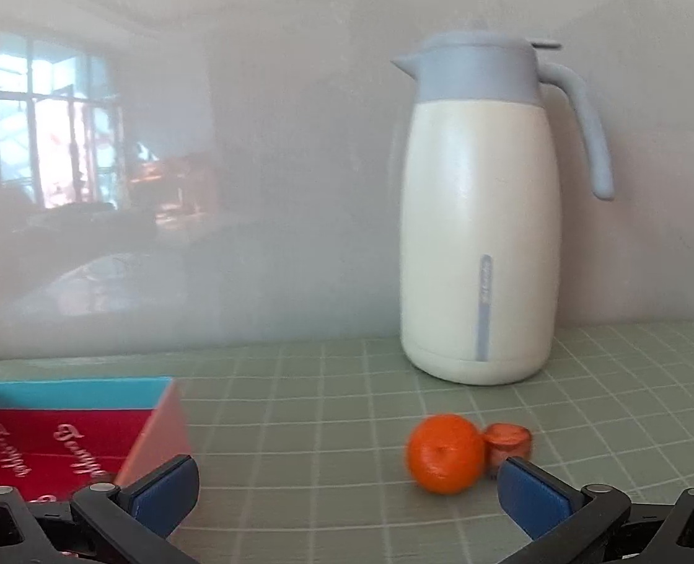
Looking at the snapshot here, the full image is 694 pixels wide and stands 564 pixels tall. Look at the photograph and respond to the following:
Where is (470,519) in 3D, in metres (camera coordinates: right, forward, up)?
(0.061, 0.199, -0.114)

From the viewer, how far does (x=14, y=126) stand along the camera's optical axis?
400 millimetres

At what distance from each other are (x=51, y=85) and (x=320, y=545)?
0.497 m

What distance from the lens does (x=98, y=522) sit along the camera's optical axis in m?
0.071

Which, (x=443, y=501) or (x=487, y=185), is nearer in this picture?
(x=443, y=501)

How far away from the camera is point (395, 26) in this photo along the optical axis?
38.2 cm

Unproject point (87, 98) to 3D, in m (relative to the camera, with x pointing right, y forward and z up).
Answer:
(-0.263, 0.397, 0.198)

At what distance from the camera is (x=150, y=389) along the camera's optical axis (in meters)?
0.240

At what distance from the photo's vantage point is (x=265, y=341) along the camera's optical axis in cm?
45.8

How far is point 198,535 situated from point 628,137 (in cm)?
50.0

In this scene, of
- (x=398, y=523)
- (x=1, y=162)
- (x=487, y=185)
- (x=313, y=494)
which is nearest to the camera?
(x=398, y=523)

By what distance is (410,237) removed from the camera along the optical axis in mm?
335

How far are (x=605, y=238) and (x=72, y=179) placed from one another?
0.553 metres

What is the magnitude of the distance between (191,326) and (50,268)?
18.2 cm

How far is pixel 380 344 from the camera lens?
0.410 m

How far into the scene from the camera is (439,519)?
20.1 centimetres

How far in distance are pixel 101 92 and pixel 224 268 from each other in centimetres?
22.9

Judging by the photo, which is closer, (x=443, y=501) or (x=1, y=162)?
(x=443, y=501)

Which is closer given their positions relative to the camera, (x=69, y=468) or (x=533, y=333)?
(x=69, y=468)

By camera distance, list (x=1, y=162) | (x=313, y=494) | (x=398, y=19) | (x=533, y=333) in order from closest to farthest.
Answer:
(x=313, y=494)
(x=533, y=333)
(x=398, y=19)
(x=1, y=162)

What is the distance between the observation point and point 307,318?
45.2 centimetres

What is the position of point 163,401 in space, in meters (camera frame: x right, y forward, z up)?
(-0.093, 0.215, -0.058)

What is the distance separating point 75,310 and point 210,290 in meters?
0.167
